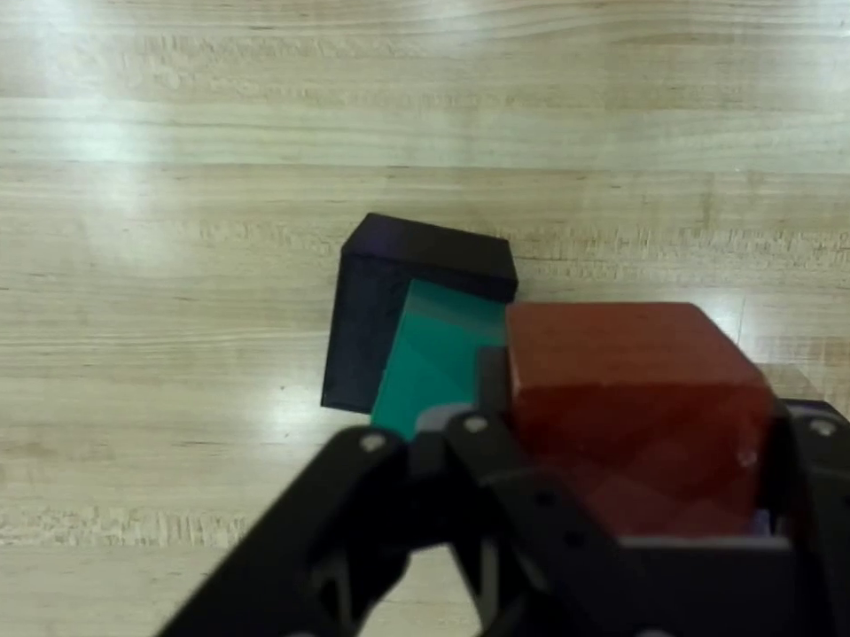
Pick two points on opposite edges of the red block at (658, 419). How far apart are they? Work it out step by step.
Actual size ≈ 5.2 cm
Edges: (511, 419), (770, 419)
Size in the image = 770 - 511 = 259 px
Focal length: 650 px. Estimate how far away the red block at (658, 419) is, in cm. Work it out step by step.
Depth = focal length × actual size / size in the image = 650 × 5.2 / 259 = 13.1 cm
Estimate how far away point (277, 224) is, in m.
0.300
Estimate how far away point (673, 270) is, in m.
0.309
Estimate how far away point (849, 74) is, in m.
0.279
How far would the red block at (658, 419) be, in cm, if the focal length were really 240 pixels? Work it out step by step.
Depth = focal length × actual size / size in the image = 240 × 5.2 / 259 = 4.8 cm
